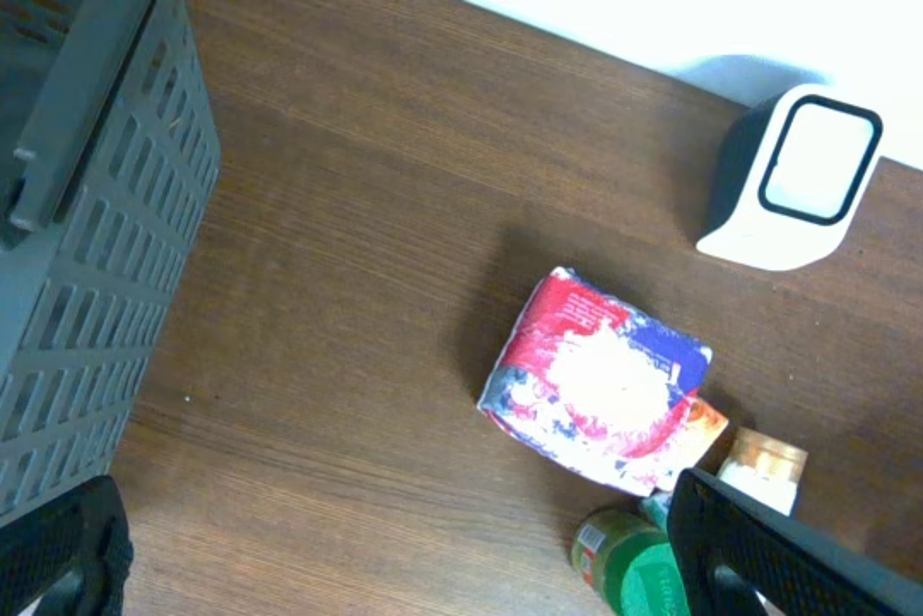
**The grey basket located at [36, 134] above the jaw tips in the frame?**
Yes.

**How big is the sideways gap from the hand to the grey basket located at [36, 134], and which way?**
It comes to 11.8 centimeters left.

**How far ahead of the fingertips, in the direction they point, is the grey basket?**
11.4 centimeters from the fingertips.

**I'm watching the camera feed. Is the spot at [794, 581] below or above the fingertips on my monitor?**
In the image, the spot at [794, 581] is below the fingertips.

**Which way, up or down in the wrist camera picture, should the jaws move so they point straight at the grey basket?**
Up in the wrist-cam view.

